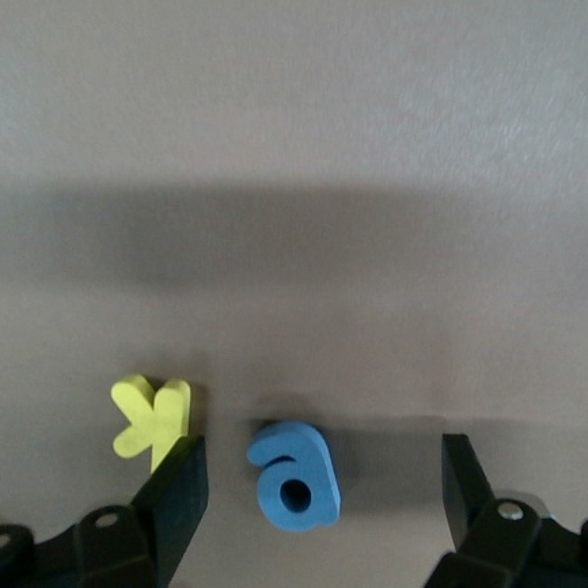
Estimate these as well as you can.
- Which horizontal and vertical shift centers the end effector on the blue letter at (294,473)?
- Left 0.009 m, down 0.003 m
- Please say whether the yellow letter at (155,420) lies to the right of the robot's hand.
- No
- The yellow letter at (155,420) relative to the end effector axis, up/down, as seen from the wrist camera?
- Up 0.014 m
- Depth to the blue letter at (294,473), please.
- 0.160 m
